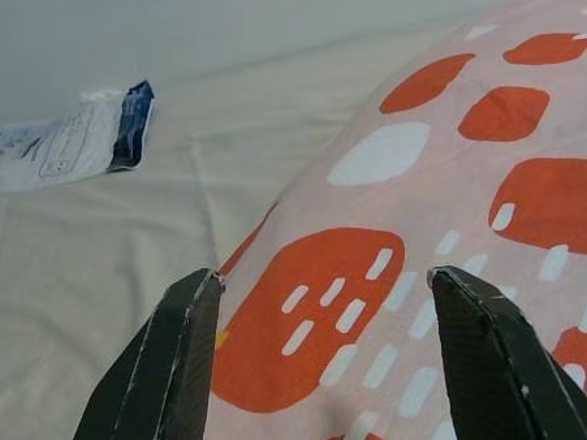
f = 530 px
Q1. Find the depth of the orange-spotted fabric at x=495, y=177.
(A) 7.8 inches
(B) 3.8 inches
A1. A

Q2. Give me the range from the camera to the spot at pixel x=417, y=159.
(A) 5.5 inches
(B) 3.4 inches
(C) 8.9 inches
A2. C

Q3. Okay, how far behind the spot at pixel x=548, y=107 does the spot at pixel x=139, y=67 sit?
(A) 7.1 inches
(B) 23.1 inches
(C) 12.8 inches
A3. B

